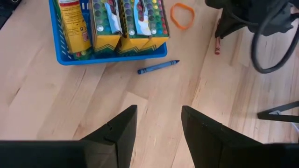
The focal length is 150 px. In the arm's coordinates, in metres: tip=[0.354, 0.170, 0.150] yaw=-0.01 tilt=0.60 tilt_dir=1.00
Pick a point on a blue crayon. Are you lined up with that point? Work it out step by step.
Blue crayon: at (158, 66)
Going straight down, the gripper lands at: (121, 107)
Offset right in the image ≈ 0.069 m
Offset up in the image ≈ 0.080 m
Image right, in the arm's axes = (cos(yaw), sin(yaw)) = (cos(-0.01), sin(-0.01)) = (1.000, -0.010)
Image up, in the arm's axes = (-sin(yaw), cos(yaw)) = (0.010, 1.000)
Move = offset right · image right + offset up · image up = 0.069 · (1.000, -0.010) + 0.080 · (0.010, 1.000) = (0.070, 0.079) m
Goal = tip + move = (0.354, 0.170) + (0.070, 0.079) = (0.424, 0.249) m
Distance to move = √(0.070² + 0.079²) = 0.106 m
Lined up (within 0.02 m)? 0.106 ≥ 0.02, so no
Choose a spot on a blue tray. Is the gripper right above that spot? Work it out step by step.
Blue tray: at (63, 58)
Going straight down, the gripper lands at: (121, 107)
Offset right in the image ≈ -0.087 m
Offset up in the image ≈ 0.064 m
Image right, in the arm's axes = (cos(yaw), sin(yaw)) = (cos(-0.01), sin(-0.01)) = (1.000, -0.010)
Image up, in the arm's axes = (-sin(yaw), cos(yaw)) = (0.010, 1.000)
Move = offset right · image right + offset up · image up = -0.087 · (1.000, -0.010) + 0.064 · (0.010, 1.000) = (-0.086, 0.065) m
Goal = tip + move = (0.354, 0.170) + (-0.086, 0.065) = (0.268, 0.235) m
Distance to move = √((-0.086)² + 0.065²) = 0.108 m
Lined up (within 0.02 m)? 0.108 ≥ 0.02, so no
